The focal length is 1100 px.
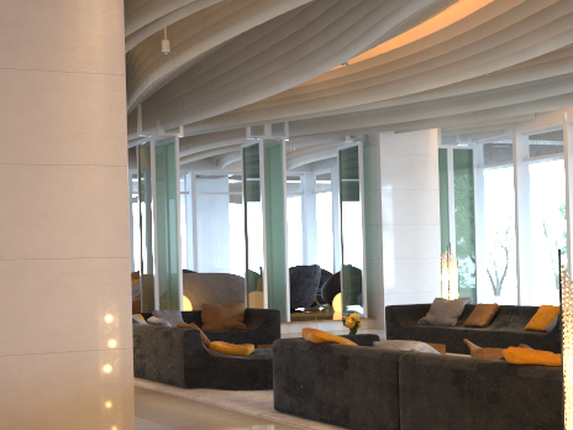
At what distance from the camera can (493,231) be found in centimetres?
2110

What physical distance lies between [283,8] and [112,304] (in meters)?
3.95

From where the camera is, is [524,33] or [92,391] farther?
[524,33]

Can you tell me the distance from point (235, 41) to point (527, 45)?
374 centimetres

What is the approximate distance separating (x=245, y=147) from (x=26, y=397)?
12.9 metres

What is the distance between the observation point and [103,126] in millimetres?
7459

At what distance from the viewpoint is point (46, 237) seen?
23.7 feet

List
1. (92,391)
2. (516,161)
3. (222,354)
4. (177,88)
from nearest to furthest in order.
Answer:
(92,391)
(222,354)
(177,88)
(516,161)

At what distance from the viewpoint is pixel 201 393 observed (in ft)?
32.8

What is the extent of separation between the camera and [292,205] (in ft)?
90.2

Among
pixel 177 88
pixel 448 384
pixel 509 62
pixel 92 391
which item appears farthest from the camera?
pixel 177 88

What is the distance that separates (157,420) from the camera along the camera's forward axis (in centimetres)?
834

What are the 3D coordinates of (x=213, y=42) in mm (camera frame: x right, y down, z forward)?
(-778, -1815, 11646)

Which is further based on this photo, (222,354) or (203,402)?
(222,354)

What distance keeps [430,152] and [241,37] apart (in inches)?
282

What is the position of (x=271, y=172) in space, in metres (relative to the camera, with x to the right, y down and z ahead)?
(-0.28, -0.75, 19.55)

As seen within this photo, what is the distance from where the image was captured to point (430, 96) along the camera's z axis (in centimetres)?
1584

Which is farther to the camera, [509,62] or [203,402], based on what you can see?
[509,62]

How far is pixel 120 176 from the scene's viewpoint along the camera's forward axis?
749 centimetres

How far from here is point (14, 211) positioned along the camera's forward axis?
7.15 meters

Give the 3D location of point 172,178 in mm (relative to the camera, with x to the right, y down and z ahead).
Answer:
(-1923, -609, 18437)

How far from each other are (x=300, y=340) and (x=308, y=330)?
0.36ft

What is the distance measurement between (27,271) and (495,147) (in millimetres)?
15086
